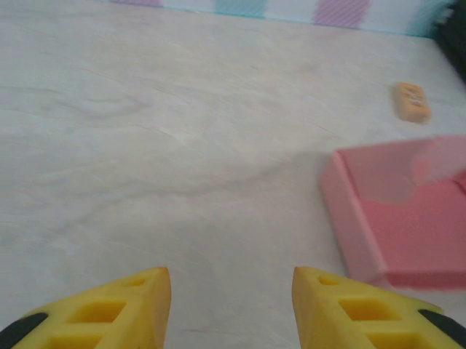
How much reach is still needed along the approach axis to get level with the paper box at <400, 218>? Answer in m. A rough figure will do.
0.14 m.

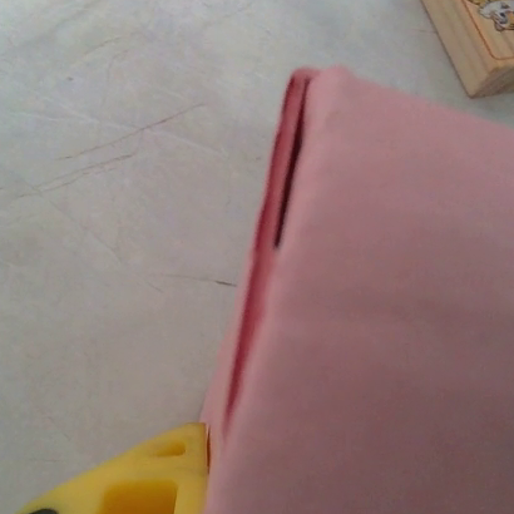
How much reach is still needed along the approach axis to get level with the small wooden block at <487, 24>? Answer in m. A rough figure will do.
0.11 m.

